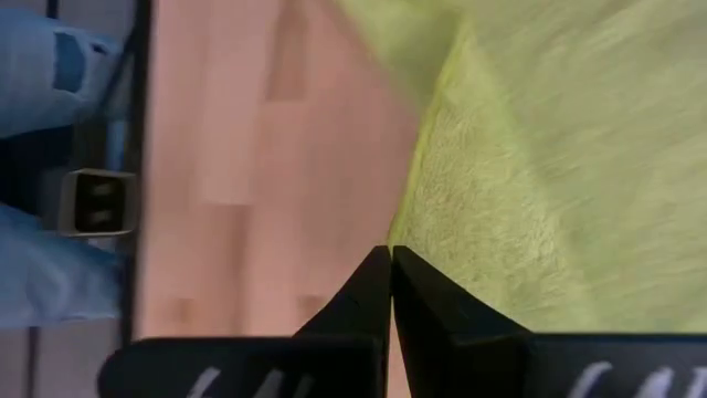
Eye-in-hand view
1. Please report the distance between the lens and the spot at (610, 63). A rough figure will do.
I'd estimate 7 inches.
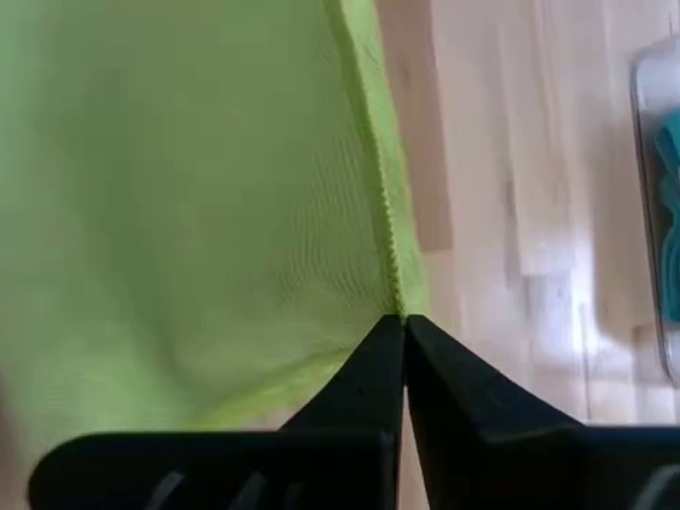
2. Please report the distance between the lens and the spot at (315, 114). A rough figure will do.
I'd estimate 7 inches.
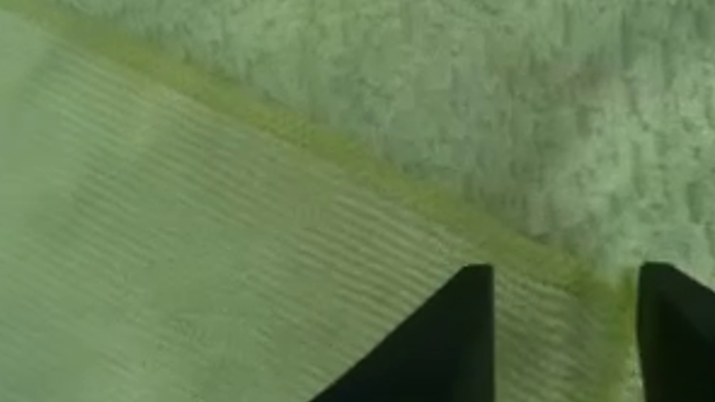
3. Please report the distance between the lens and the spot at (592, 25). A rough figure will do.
I'd estimate 5 inches.
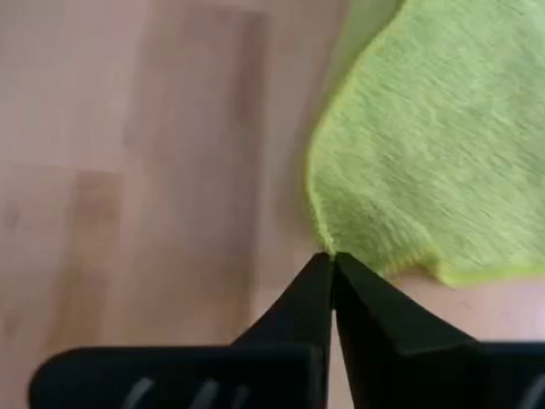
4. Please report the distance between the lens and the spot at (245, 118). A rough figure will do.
I'd estimate 5 inches.
